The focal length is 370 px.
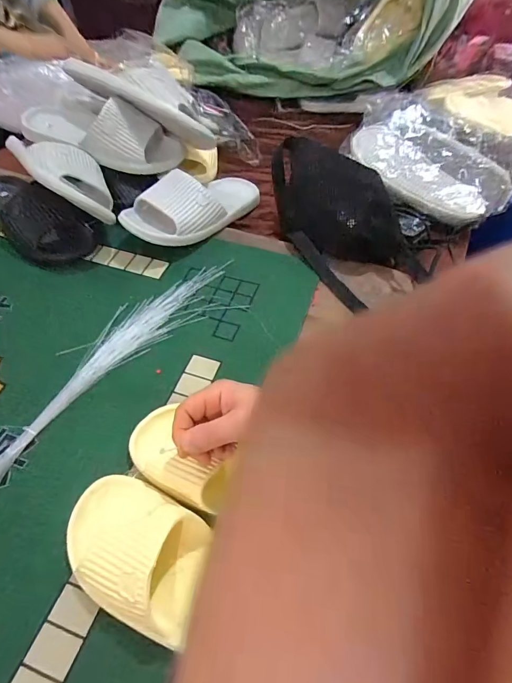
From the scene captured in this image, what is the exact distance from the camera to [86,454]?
17.45 inches

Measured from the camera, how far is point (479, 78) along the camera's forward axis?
109.3 cm

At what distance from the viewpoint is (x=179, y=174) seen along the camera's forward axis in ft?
2.055

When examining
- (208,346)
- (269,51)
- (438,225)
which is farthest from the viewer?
(269,51)

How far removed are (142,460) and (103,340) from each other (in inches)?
7.77

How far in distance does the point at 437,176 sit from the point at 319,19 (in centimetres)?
69.2

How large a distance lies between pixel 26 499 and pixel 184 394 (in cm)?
20.5

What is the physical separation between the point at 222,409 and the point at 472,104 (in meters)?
1.220

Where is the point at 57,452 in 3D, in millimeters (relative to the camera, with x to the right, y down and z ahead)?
(-235, 131, 436)

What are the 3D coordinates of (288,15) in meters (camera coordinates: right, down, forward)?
(0.092, -0.919, 1.084)

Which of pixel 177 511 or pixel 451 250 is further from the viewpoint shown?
pixel 451 250

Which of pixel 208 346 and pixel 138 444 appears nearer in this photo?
pixel 138 444

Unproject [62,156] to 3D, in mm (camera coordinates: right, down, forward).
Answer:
(-296, -283, 580)

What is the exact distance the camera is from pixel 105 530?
33.5 cm

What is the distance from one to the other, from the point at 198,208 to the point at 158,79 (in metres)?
0.207

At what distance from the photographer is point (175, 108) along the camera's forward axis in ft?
1.990

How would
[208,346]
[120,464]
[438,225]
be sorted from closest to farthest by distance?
[120,464], [208,346], [438,225]

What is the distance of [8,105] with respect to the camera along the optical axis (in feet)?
2.985

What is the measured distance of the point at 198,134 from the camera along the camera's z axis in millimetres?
652

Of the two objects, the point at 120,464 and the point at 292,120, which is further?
the point at 292,120

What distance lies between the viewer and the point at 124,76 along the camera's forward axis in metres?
0.601

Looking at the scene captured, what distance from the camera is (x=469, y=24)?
3.914 ft

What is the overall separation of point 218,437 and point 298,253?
1.347 ft
